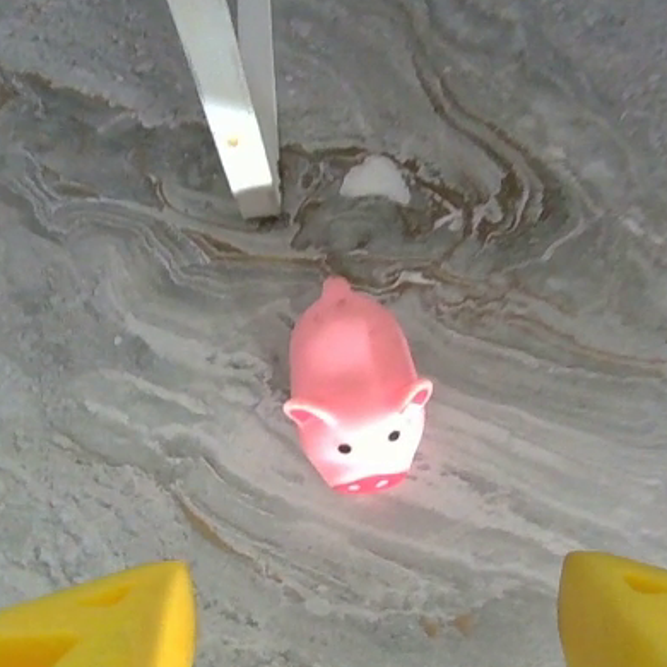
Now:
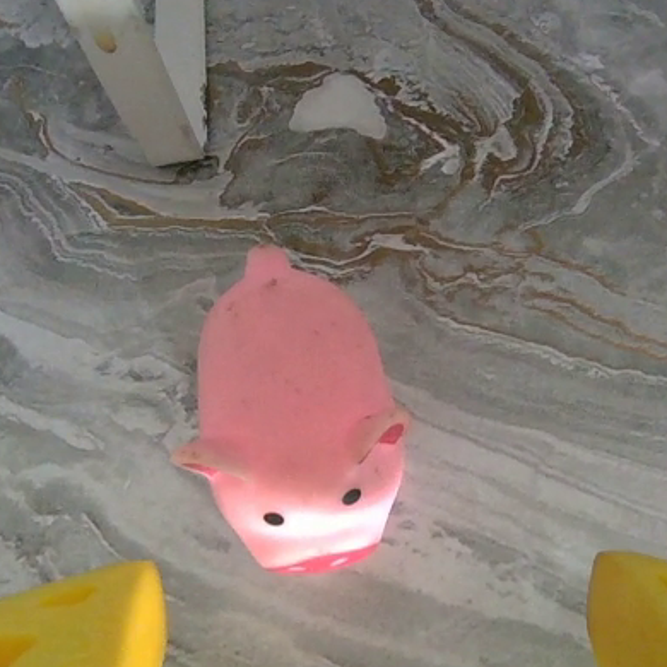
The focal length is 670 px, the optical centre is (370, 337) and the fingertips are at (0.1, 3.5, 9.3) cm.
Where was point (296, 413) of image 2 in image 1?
[360, 382]
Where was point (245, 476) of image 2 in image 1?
[327, 420]
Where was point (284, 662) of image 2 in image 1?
[342, 554]
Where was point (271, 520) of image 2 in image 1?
[342, 450]
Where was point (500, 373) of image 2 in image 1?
[488, 369]
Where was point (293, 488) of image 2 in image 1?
[358, 428]
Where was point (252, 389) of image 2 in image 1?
[330, 366]
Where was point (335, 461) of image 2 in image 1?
[385, 411]
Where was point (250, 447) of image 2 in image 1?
[331, 401]
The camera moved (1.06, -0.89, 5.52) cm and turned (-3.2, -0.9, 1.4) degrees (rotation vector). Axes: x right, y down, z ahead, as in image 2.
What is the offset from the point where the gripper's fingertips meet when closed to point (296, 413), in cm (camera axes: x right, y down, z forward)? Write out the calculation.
Match in image 1: (360, 382)
Lens distortion: small
With the camera's turn undone = (360, 382) rotated by (3.2, 0.9, -1.4) degrees = (371, 345)
Parallax in x = 371 − 296 = 75 px
Pixels from centre = 371 − 370 = 1 px
Depth = (focal length × move right − pixels from centre × move ahead) ÷ parallax = (670 × 1.06 − 1 × 5.52) ÷ 75 = (710.2 − 5.52) ÷ 75 = 704.68 ÷ 75 = 9.4 cm
Right of the camera = (x − centre x) × depth ÷ focal length = (296 − 370) × 9.4 ÷ 670 = -1.0 cm
Down from the camera = (y − centre y) × depth ÷ focal length = (413 − 337) × 9.4 ÷ 670 = 1.1 cm
From the fingertips = (right, down, depth) − fingertips = (-1.0, 1.1, 9.4) − (0.1, 3.5, 9.3) = (-1.1, -2.4, 0.1) cm
Between the fingers? no
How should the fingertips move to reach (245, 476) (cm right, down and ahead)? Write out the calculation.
Match in image 1: (327, 420)
Lens distortion: small
With the camera's turn undone = (327, 420) rotated by (3.2, 0.9, -1.4) degrees = (339, 383)
Parallax in x = 339 − 245 = 94 px
Pixels from centre = 339 − 370 = -31 px
Depth = (focal length × move right − pixels from centre × move ahead) ÷ parallax = (670 × 1.06 − (-31) × 5.52) ÷ 94 = (710.2 − (-171.12)) ÷ 94 = 881.32 ÷ 94 = 9.4 cm
Right of the camera = (x − centre x) × depth ÷ focal length = (245 − 370) × 9.4 ÷ 670 = -1.8 cm
Down from the camera = (y − centre y) × depth ÷ focal length = (476 − 337) × 9.4 ÷ 670 = 2.0 cm
From the fingertips = (right, down, depth) − fingertips = (-1.8, 2.0, 9.4) − (0.1, 3.5, 9.3) = (-1.9, -1.5, 0.1) cm
Between the fingers? maybe
